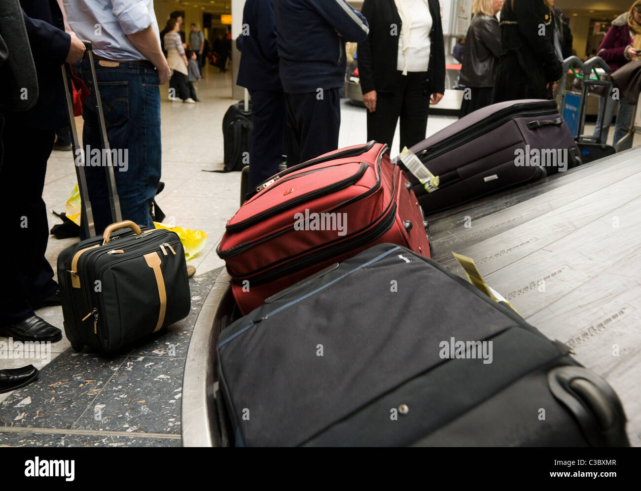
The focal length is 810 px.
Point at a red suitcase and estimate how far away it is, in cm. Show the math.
Location: (318, 220)
Opposite edges: (226, 263), (407, 180)
Apparent size = sqrt((407 - 226)^2 + (263 - 180)^2) = 199 px
True size ≈ 46.1 cm
Distance from the camera = focal length * true size / apparent size = 810 * 46.1 / 199 = 187.6 cm
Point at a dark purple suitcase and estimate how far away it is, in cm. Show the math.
Location: (493, 152)
Opposite edges: (410, 181), (566, 126)
Apparent size = sqrt((566 - 410)^2 + (181 - 126)^2) = 165 px
True size ≈ 54.7 cm
Distance from the camera = focal length * true size / apparent size = 810 * 54.7 / 165 = 268.5 cm
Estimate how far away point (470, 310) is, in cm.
151.1
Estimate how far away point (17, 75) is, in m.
2.27
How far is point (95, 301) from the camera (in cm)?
247.1
